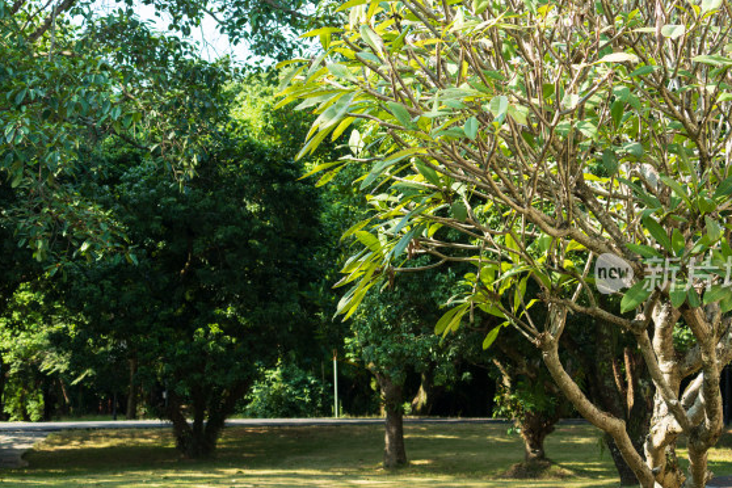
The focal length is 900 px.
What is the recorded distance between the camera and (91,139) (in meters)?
9.95

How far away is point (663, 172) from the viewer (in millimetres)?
5406

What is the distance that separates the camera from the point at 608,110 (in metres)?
5.37

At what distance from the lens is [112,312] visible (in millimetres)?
20893

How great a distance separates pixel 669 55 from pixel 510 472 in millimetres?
15193

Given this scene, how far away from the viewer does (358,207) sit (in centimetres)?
1968

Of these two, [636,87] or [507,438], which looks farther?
[507,438]

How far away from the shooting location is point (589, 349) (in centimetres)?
1588

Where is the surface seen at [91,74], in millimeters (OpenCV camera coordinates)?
(-2599, -1605, 8550)

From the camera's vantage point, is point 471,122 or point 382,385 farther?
point 382,385

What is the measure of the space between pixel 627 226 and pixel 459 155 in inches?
65.8

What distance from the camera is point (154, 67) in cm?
1011

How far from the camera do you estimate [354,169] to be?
722 inches

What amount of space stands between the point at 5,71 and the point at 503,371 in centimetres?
1251

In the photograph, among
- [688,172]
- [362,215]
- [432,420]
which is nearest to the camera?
[688,172]

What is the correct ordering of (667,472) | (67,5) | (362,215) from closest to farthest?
(667,472) → (67,5) → (362,215)

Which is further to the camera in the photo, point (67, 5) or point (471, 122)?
point (67, 5)

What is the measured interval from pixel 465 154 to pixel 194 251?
1648 cm

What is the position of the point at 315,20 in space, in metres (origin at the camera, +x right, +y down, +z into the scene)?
(-0.53, -2.34, 9.51)

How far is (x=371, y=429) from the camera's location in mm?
28882

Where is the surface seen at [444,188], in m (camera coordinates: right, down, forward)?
(0.43, -0.31, 4.98)

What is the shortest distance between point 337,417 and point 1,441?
42.5 feet

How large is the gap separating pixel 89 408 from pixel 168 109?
37147mm
